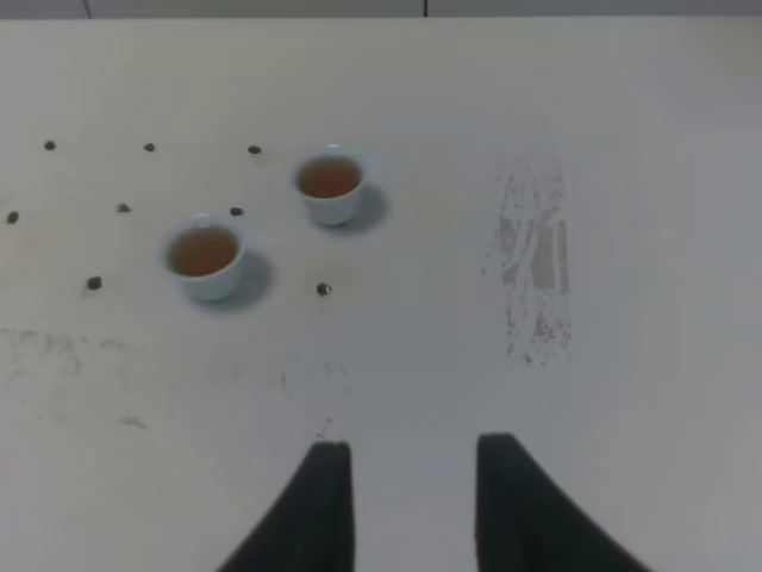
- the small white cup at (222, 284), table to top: 3.1 cm
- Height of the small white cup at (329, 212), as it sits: 4.4 cm
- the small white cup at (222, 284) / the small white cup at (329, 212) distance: 9.1 cm
